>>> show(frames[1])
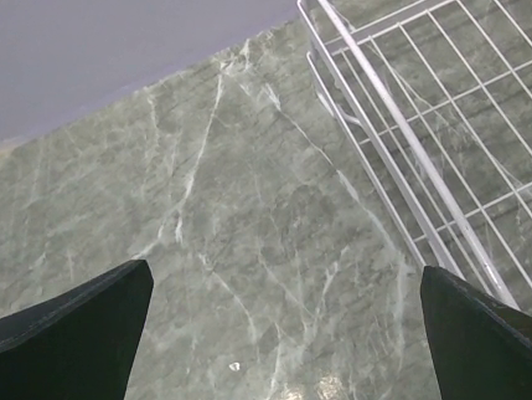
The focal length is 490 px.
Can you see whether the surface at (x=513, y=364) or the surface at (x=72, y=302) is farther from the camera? The surface at (x=72, y=302).
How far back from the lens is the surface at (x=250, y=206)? 40.3 cm.
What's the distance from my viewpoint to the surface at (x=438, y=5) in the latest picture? 44.6 cm.
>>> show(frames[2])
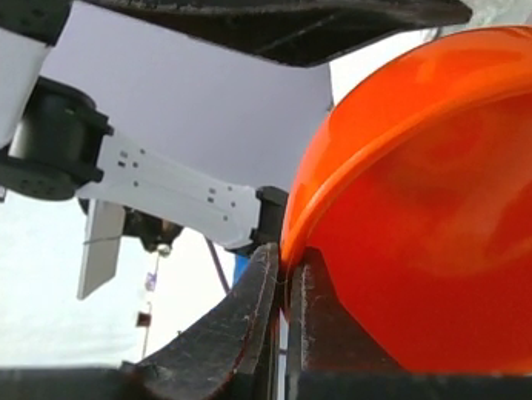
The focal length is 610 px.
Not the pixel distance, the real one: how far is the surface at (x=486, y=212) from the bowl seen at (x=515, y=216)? 0.9 cm.
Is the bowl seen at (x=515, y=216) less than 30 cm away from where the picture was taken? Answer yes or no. Yes.
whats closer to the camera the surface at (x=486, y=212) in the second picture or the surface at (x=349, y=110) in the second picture The surface at (x=349, y=110) in the second picture.
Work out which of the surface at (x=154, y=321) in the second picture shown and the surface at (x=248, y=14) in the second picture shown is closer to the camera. The surface at (x=248, y=14) in the second picture shown.
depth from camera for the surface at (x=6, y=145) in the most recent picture 50.3 cm.
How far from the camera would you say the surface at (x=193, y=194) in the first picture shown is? 41.8 cm.
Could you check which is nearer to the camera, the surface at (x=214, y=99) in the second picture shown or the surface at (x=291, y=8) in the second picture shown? The surface at (x=291, y=8) in the second picture shown.
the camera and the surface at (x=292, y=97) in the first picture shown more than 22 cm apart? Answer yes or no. Yes.
